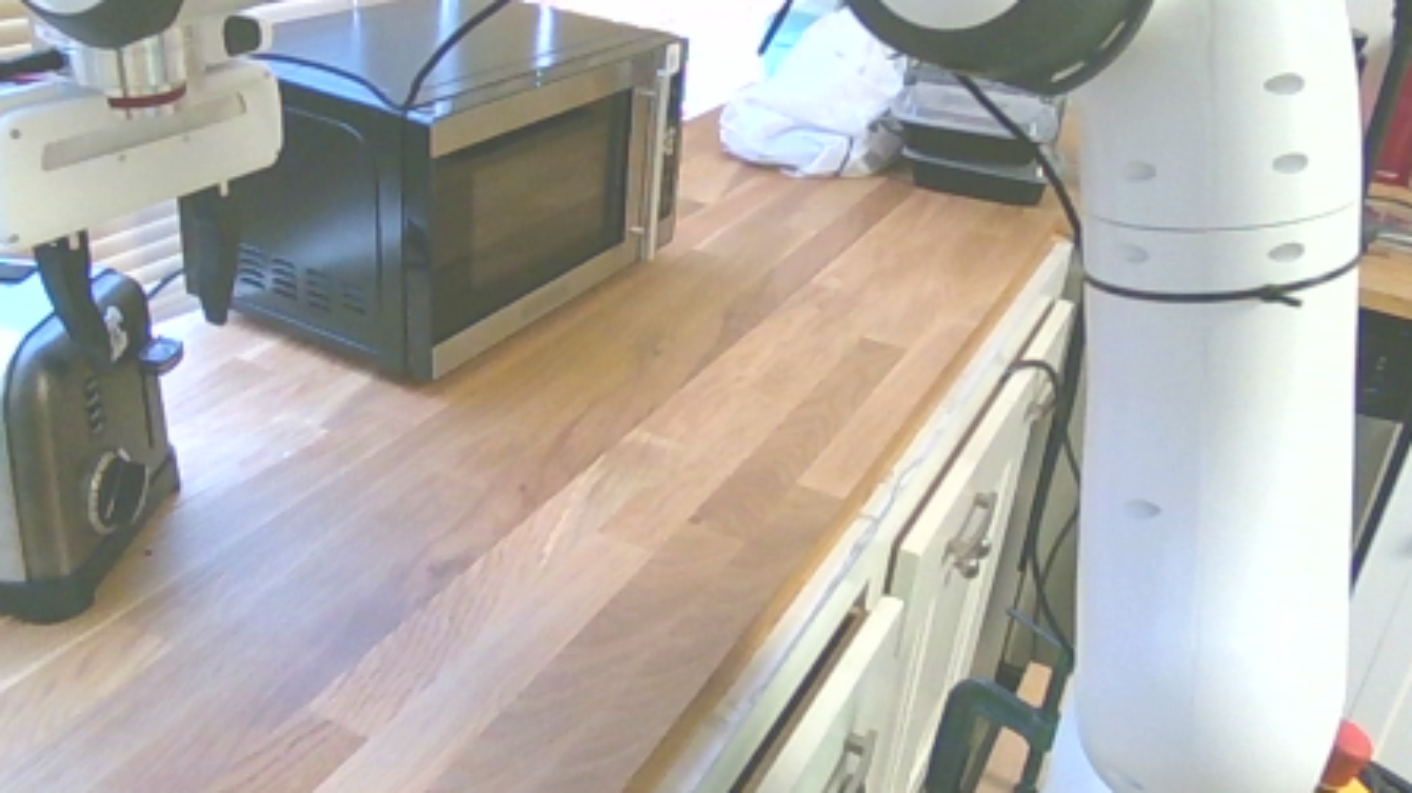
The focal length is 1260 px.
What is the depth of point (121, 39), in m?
0.570
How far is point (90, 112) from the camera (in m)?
0.687
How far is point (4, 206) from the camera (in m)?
0.658
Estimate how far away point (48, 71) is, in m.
0.673
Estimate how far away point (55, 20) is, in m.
0.562
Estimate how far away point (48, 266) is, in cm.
72.0
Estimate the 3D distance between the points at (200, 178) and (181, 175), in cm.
1.6
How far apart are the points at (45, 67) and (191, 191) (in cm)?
13.3
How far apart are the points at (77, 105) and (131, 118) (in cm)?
3.8
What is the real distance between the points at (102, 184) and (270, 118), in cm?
12.4
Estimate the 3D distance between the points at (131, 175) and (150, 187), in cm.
1.6
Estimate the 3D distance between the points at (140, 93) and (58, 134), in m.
0.049
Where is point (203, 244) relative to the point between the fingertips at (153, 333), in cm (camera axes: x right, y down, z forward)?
2.9, -5.7, 0.8
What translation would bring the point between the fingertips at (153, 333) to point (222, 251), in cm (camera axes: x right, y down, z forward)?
3.7, -5.3, 1.6
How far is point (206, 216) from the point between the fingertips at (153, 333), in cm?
8.2
